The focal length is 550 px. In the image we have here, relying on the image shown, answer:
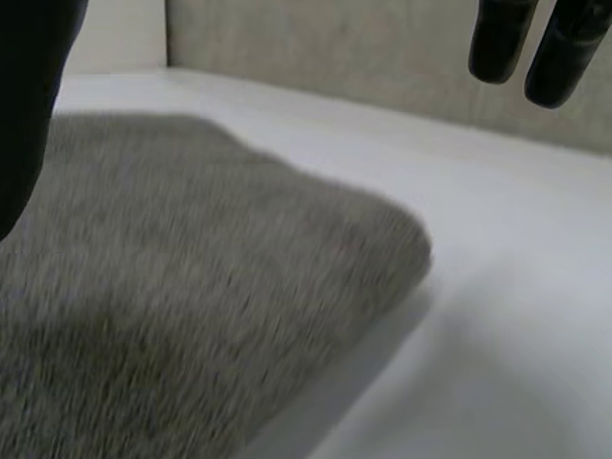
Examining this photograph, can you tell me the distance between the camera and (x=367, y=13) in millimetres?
714

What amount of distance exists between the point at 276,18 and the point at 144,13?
24.3cm

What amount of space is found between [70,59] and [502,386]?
32.05 inches

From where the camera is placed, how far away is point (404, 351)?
0.231 m

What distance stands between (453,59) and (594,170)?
0.226 meters

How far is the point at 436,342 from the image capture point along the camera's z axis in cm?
23.9

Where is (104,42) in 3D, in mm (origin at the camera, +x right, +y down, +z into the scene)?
(-313, -291, 865)

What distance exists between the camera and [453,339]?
0.242 m

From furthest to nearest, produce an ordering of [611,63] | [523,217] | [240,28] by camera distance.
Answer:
[240,28] → [611,63] → [523,217]

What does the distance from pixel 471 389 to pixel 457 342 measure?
0.033 metres

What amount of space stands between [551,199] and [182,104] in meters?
0.425

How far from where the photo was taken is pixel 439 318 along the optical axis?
25.7cm

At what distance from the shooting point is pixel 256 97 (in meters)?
0.752

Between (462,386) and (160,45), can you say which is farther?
(160,45)

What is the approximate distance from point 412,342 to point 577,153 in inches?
17.83

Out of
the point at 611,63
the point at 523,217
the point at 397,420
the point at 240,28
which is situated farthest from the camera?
the point at 240,28

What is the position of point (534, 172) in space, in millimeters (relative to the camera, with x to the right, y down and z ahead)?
(210, -52, 497)

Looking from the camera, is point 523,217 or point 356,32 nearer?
point 523,217

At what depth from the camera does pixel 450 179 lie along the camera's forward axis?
18.00 inches

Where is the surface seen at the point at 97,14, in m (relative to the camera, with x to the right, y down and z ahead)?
(-0.315, -0.326, 0.843)

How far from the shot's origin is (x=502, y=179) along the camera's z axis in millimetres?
469

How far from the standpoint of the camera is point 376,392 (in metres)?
0.206

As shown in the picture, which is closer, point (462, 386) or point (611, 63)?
point (462, 386)
